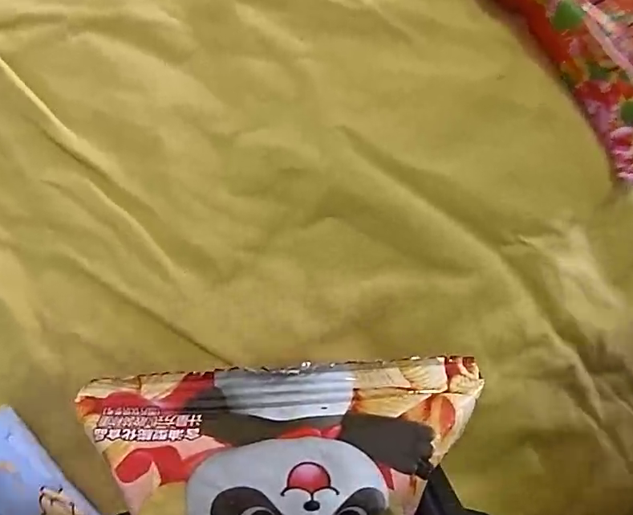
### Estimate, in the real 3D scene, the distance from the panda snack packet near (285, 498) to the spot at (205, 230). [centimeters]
Roughly 8.4 centimeters in a straight line.

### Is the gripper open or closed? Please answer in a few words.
Not clear from this view.

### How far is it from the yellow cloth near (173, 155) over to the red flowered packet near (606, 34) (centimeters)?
Just about 14.9 centimeters.

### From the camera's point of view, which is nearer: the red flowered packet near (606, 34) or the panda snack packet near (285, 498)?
The panda snack packet.

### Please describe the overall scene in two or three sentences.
A wrinkled yellow cloth fills most of the view. At the bottom is a colourful packet printed with a cartoon panda that appears upside down, and a light blue item is partly visible in the lower left corner. A red item with a floral pattern extends into the upper right corner.

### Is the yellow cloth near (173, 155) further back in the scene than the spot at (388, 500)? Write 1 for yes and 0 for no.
1

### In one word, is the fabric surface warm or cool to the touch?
Unknown

